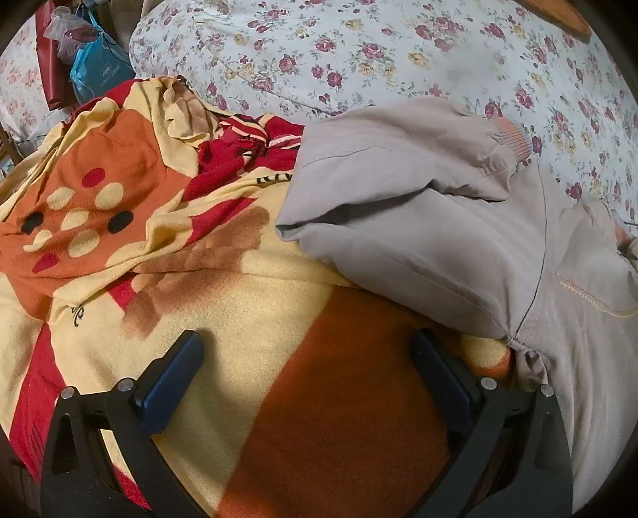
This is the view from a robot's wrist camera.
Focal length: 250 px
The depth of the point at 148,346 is 9.9 cm.
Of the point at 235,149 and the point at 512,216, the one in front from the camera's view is the point at 512,216.
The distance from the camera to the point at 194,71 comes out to 28.6 cm.
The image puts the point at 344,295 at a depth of 11.7 cm.
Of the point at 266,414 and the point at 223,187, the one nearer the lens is the point at 266,414.
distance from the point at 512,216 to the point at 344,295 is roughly 14.5 cm
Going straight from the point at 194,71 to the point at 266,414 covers 46.1 cm.
